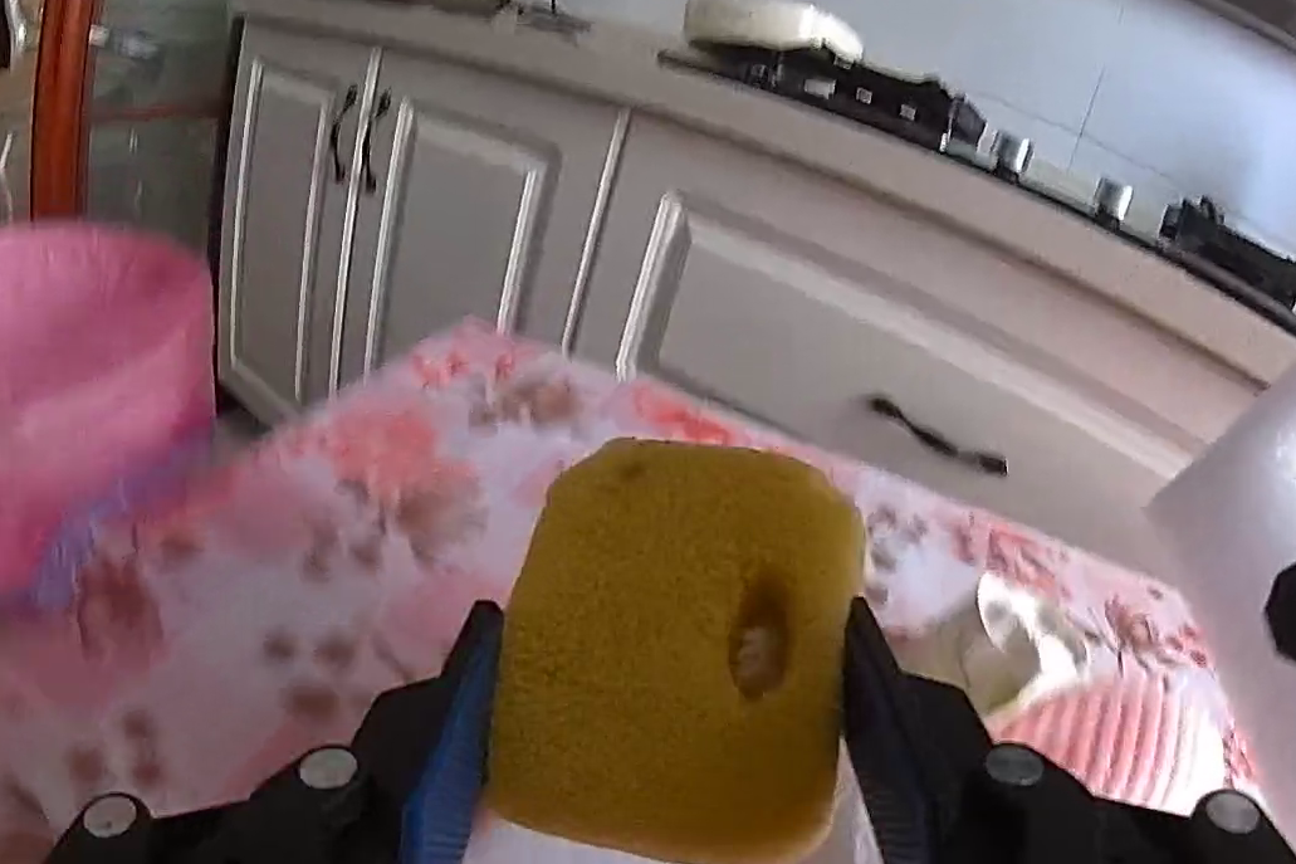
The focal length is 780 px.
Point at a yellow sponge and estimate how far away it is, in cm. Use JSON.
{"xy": [675, 620], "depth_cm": 11.2}
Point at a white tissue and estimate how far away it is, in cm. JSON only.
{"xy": [1284, 489], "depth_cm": 10.5}
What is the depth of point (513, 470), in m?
0.401
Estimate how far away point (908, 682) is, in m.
0.096
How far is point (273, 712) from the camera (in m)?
0.231
